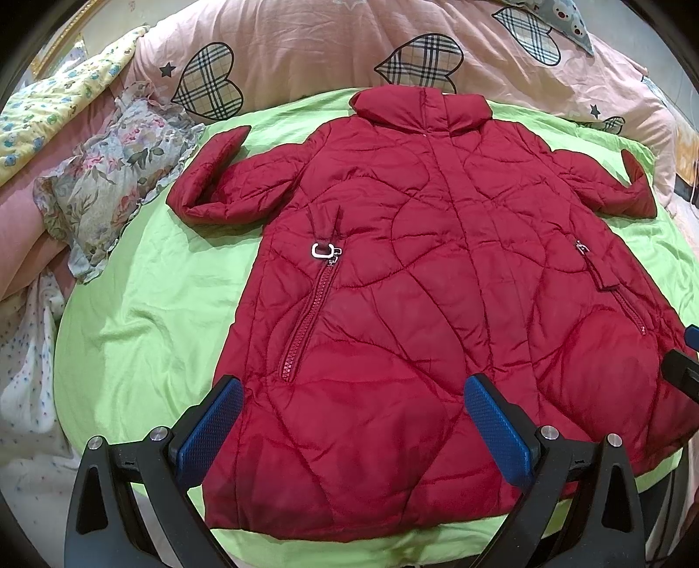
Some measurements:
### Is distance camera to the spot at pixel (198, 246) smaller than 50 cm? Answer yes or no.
yes

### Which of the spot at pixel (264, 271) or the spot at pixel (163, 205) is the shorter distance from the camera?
the spot at pixel (264, 271)

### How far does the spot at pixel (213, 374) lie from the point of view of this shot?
about 20.3 cm

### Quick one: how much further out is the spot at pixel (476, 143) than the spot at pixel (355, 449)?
about 14.6 cm

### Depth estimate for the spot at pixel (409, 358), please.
about 18.0 cm

